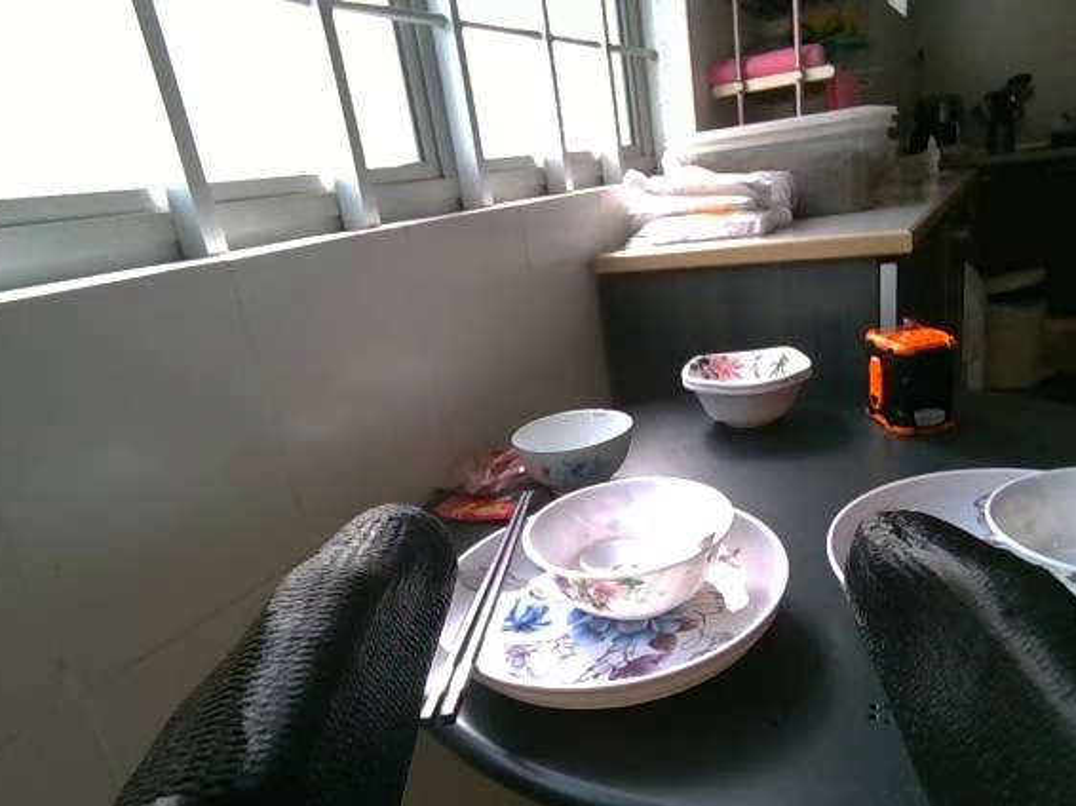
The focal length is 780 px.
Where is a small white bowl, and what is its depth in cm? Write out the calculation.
Position in the image: (749, 388)
Edges: (696, 393), (804, 382)
Size in the image = sqrt((804 - 696)**2 + (393 - 382)**2) = 109 px
Actual size ~ 10.6 cm
Distance = focal length * actual size / size in the image = 780 * 10.6 / 109 = 75.9 cm
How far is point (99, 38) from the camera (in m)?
0.560
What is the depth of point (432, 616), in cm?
9.4
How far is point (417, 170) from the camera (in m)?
0.854
